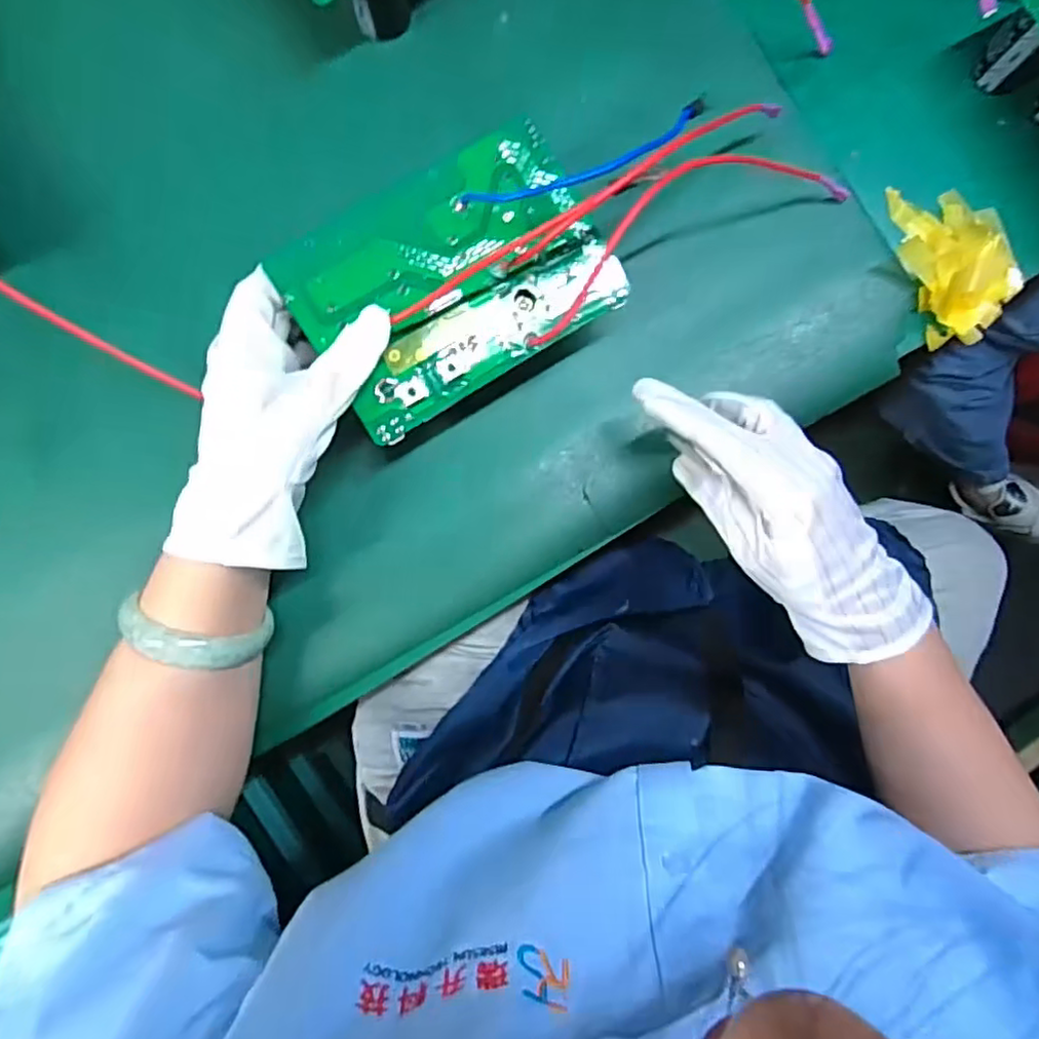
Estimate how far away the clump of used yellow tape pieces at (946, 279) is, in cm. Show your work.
Opposite edges: (887, 188), (938, 348)
Real size: about 10.5 cm
Size in the image = sqrt((938 - 887)^2 + (348 - 188)^2) = 168 px
Focal length: about 650 px
Distance = focal length * real size / size in the image = 650 * 10.5 / 168 = 40.6 cm
